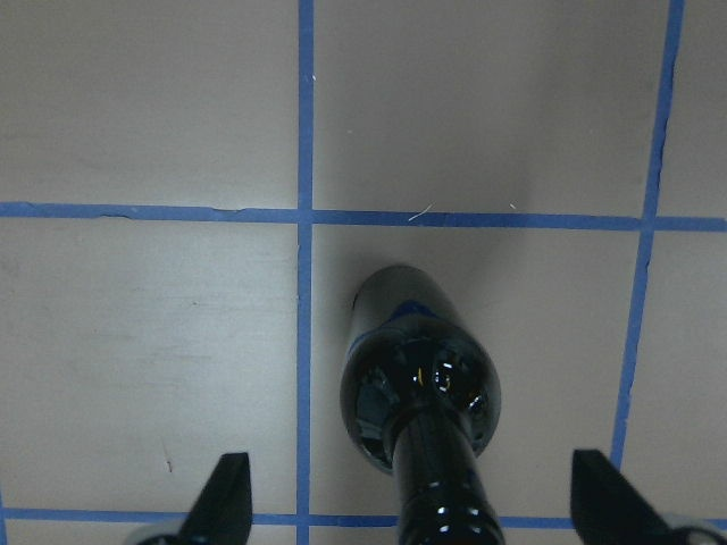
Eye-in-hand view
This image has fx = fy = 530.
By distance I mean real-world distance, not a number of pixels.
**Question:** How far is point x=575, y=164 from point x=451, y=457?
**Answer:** approx 10.3 inches

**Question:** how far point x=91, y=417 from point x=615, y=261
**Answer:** About 15.8 inches, straight-line.

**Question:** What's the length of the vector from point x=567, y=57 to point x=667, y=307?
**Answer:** I get 7.5 inches.

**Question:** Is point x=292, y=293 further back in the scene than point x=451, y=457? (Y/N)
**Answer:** Y

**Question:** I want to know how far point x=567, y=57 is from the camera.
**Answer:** I'd estimate 13.6 inches.

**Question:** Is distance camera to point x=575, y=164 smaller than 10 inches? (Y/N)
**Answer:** N

